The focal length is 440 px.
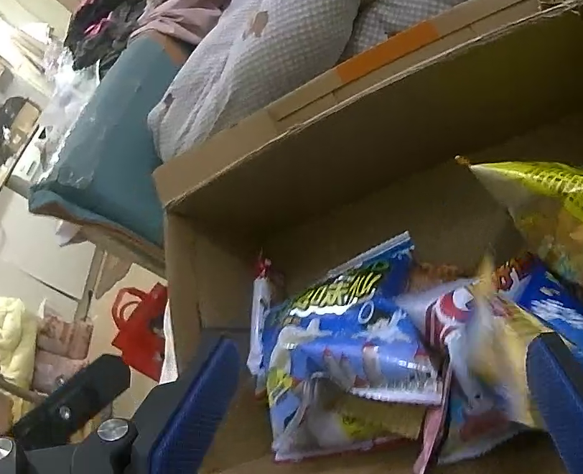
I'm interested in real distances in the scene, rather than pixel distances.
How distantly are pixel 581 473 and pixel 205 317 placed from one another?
10.22 inches

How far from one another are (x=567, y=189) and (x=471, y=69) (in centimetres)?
7.4

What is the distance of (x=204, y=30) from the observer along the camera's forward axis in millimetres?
951

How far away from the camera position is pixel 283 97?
0.423m

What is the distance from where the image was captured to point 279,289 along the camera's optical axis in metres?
0.329

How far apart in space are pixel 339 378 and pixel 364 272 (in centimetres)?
6.3

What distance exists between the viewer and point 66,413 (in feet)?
0.508

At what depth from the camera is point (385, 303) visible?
221mm

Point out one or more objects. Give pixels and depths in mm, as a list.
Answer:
- blue-and-yellow bag [493,348]: 161 mm
- blue chip bag [342,341]: 210 mm
- open cardboard box [400,133]: 236 mm

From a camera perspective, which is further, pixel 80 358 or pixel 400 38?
pixel 80 358

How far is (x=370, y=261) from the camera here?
9.81 inches

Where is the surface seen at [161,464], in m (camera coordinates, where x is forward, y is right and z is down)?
(0.075, -0.027, 0.043)

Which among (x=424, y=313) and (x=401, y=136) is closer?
(x=424, y=313)

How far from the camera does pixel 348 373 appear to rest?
0.668ft

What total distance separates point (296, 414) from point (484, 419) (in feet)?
0.298

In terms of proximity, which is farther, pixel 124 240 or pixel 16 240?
pixel 16 240

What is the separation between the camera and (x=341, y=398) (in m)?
0.247

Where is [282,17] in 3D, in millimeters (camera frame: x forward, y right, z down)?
(419, -17, -224)
